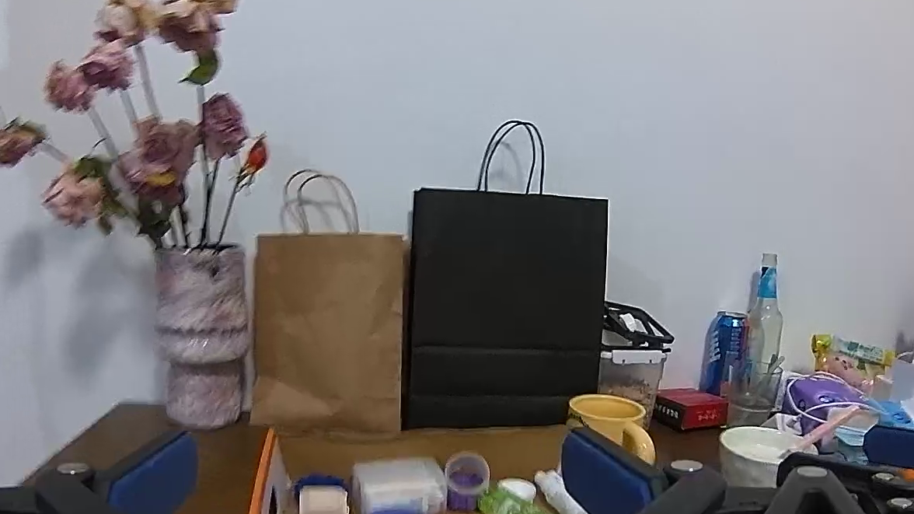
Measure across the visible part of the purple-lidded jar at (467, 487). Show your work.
Physical span ≈ 6.0 cm
Edge pixels: (467, 452), (467, 512)
Span in pixels = 512 - 452 = 60 px
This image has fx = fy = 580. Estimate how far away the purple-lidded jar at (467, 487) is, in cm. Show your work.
Distance from the camera = focal length × physical span / span in pixels = 580 × 6.0 / 60 = 58.0 cm
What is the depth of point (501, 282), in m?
0.72
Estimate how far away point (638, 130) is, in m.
0.80
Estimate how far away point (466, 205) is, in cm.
71.7
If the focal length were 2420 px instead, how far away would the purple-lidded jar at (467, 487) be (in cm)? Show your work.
Distance from the camera = focal length × physical span / span in pixels = 2420 × 6.0 / 60 = 242.0 cm
